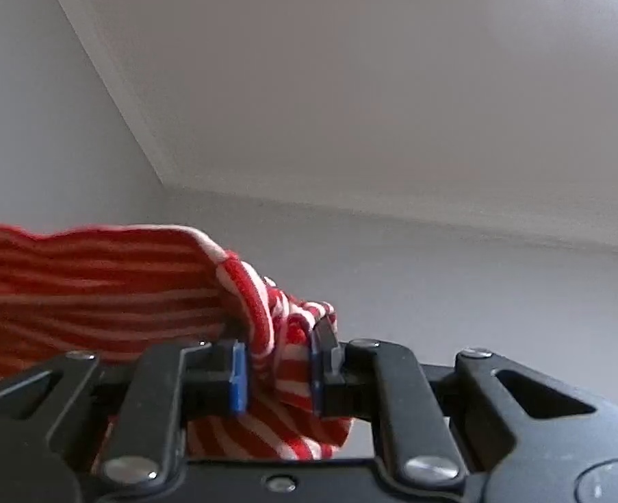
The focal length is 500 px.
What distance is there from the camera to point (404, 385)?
8.6 cm

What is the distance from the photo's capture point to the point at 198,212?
290.2 centimetres

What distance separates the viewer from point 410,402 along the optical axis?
0.263 feet

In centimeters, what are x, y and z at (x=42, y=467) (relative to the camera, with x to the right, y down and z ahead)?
(-3.4, 2.9, 5.6)

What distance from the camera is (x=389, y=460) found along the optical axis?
6.4cm

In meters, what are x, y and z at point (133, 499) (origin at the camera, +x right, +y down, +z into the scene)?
(-0.020, 0.030, 0.054)

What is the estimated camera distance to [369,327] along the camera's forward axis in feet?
7.40

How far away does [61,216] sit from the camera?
2.44 meters

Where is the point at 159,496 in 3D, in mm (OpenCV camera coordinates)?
(-17, 30, 55)

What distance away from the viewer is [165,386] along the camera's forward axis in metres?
0.08

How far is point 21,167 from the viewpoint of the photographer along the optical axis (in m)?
2.14

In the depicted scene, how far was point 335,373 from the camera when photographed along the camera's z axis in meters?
0.10
